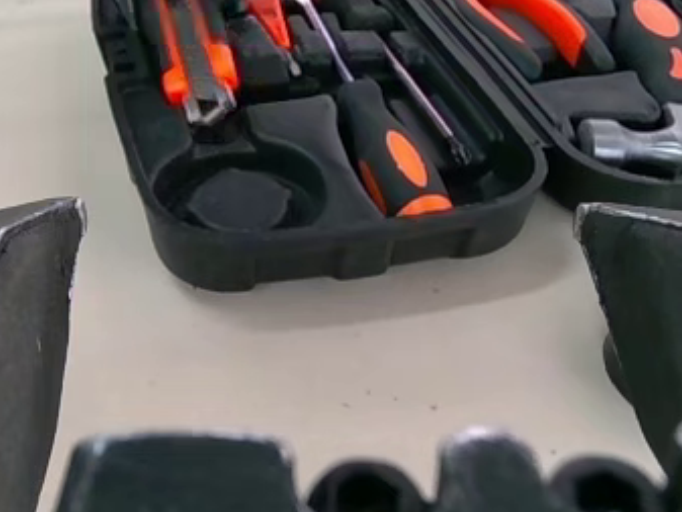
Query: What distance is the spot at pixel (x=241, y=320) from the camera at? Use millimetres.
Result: 252 millimetres
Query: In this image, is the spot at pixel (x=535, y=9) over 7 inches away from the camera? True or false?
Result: true
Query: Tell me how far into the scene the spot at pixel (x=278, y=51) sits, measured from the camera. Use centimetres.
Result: 32.3 centimetres
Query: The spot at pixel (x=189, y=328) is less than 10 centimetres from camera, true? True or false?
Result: false
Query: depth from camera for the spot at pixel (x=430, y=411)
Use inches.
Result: 9.2 inches
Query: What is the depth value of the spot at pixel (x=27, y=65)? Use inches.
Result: 13.7 inches
